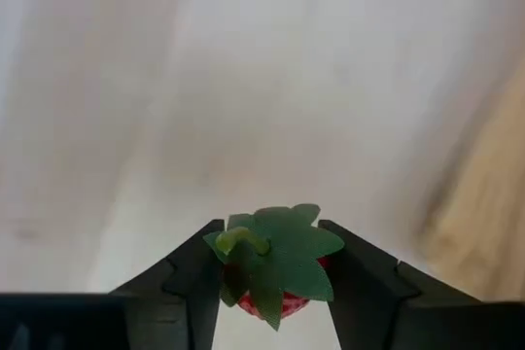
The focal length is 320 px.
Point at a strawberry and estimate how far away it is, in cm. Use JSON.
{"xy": [271, 248], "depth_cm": 8.0}
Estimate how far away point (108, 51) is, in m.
0.115
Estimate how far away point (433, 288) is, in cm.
6.0
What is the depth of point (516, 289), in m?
0.127
